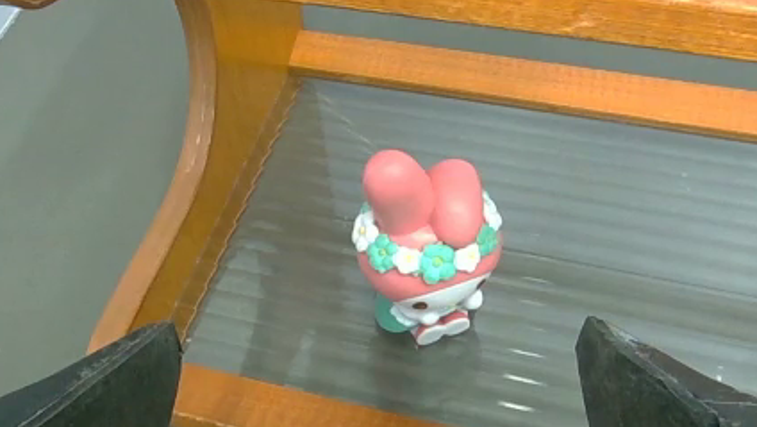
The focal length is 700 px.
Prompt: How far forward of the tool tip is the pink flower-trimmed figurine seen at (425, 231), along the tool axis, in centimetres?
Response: 4.8

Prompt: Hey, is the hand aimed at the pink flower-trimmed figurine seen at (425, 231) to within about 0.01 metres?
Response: No.

